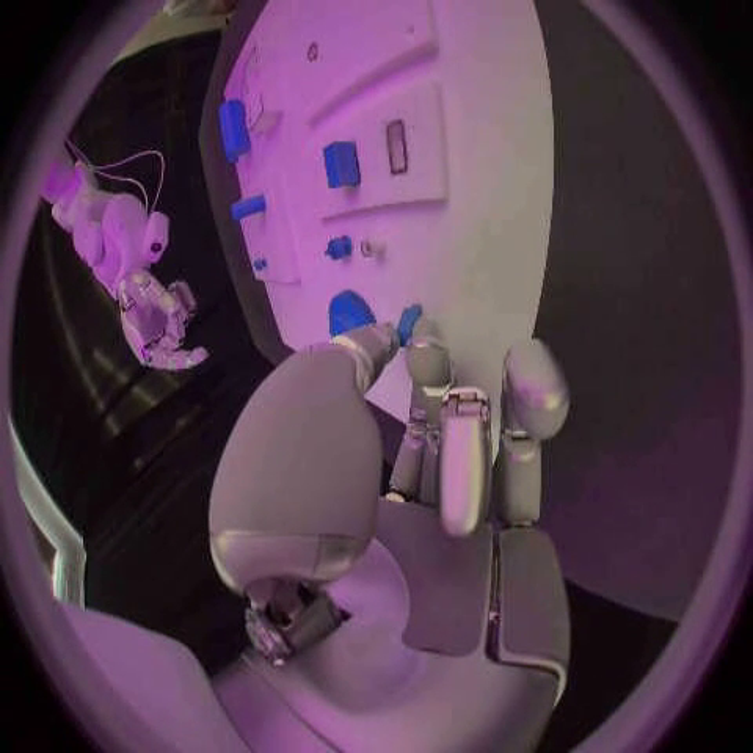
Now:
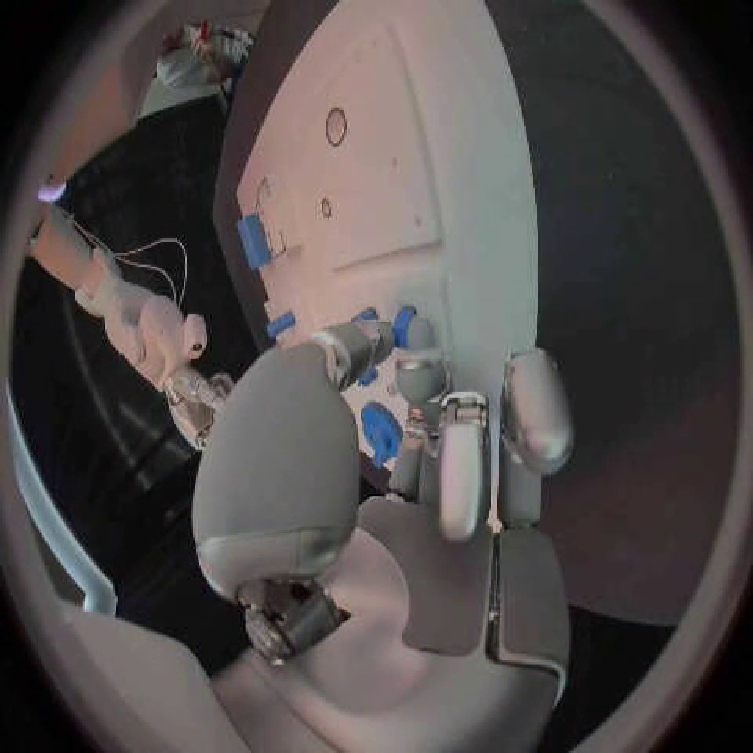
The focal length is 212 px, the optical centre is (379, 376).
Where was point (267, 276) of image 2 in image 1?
[243, 168]
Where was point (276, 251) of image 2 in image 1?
[255, 126]
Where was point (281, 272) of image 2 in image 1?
[258, 158]
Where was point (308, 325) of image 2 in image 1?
[279, 209]
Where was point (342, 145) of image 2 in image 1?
out of view
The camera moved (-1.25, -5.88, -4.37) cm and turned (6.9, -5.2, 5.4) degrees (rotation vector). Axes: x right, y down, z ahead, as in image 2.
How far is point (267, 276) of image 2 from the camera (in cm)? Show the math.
Match in image 1: (243, 168)
Lens distortion: too large to triangulate
Depth by eye ≈ 29.5 cm
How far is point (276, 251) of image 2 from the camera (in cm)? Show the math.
Match in image 1: (255, 126)
Lens distortion: too large to triangulate
Depth by eye ≈ 20.0 cm
